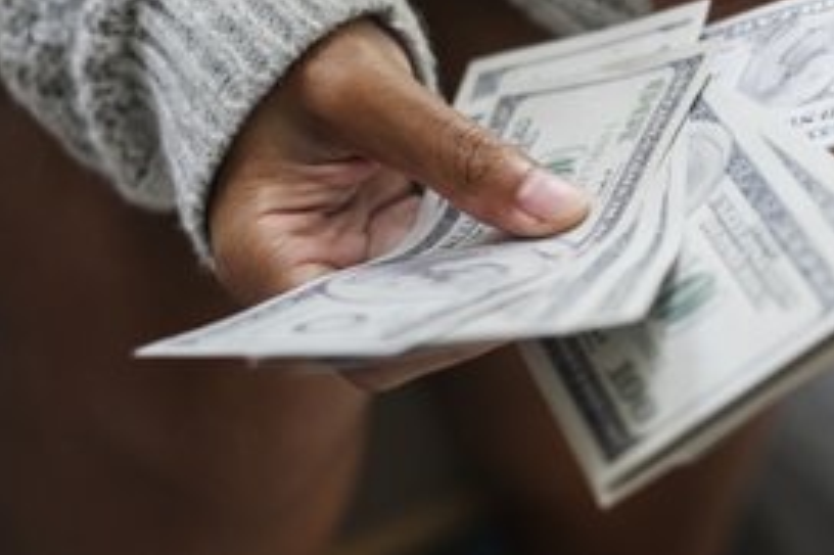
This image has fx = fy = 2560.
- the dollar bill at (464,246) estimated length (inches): 5.7
